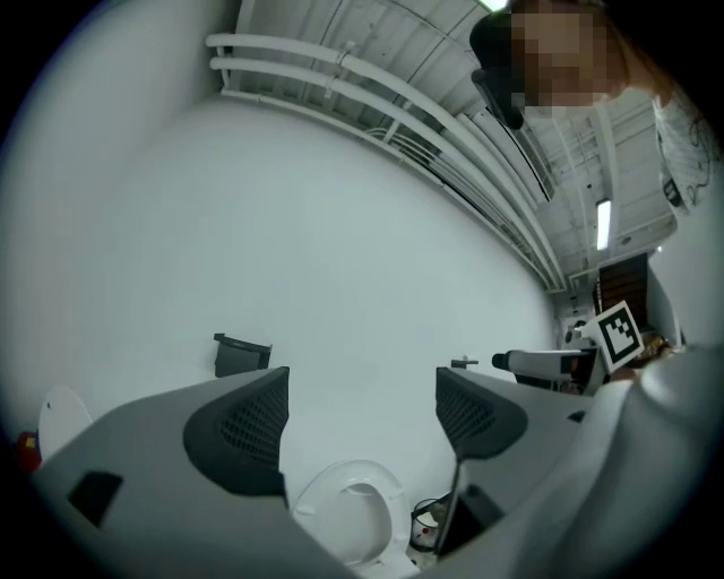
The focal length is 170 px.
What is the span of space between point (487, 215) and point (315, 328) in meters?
2.06

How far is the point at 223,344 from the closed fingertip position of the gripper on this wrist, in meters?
0.52

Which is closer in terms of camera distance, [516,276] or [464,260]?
[464,260]

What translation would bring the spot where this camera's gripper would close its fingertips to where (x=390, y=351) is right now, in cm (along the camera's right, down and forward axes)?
(12.2, 23.3, 63.9)

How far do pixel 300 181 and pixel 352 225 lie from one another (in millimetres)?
356

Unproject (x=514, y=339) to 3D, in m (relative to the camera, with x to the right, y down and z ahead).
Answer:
(1.556, 0.527, 1.375)

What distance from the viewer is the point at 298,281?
2.126ft

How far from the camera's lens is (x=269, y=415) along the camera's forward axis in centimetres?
6.2

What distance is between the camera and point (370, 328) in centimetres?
73.3

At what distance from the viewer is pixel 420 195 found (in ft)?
3.86

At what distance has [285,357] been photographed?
0.56m

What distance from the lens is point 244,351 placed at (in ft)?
1.40

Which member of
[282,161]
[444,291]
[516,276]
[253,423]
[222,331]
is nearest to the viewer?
[253,423]

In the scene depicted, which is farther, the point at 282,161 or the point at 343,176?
the point at 343,176

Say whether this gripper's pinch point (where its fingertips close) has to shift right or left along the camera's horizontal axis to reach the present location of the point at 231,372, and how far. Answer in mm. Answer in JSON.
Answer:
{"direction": "left", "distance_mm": 392}

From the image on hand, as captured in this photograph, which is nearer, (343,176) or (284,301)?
(284,301)

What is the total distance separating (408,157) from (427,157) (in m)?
0.15

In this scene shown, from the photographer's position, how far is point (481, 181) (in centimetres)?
112.8

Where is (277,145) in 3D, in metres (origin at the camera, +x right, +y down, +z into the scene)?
(-0.484, -0.823, 0.748)

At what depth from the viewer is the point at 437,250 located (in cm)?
108.0

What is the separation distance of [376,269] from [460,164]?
1141 mm

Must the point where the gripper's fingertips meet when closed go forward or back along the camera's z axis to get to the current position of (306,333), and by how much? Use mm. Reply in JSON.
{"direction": "forward", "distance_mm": 504}

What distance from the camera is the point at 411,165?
114.5cm

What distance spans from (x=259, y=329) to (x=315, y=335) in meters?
0.20

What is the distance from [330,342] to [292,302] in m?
0.21

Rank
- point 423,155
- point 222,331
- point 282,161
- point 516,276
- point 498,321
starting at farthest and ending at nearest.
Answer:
point 516,276 > point 498,321 > point 423,155 > point 282,161 > point 222,331

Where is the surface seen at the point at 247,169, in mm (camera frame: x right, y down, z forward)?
(-566, -590, 644)
